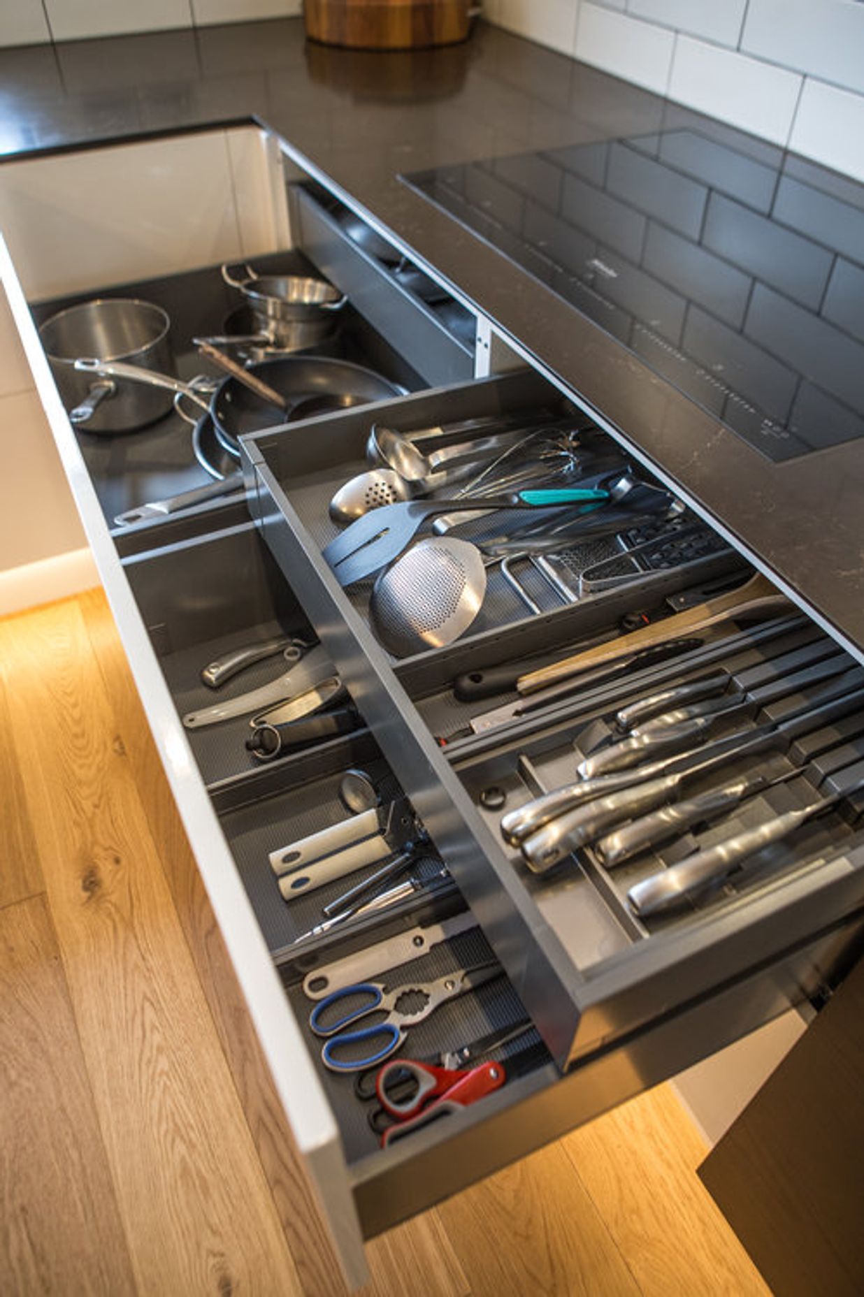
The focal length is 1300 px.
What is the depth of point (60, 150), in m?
1.728
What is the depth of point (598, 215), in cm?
153.0
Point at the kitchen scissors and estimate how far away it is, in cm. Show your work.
Position in the image: (395, 1019)
Opposite edges: (322, 1048), (498, 965)
Size in pixels = √((498 - 322)² + (1048 - 965)²) = 195 px
Real size ≈ 18.0 cm
Distance = focal length × real size / size in pixels = 1300 × 18.0 / 195 = 120.0 cm
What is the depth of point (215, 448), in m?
1.700
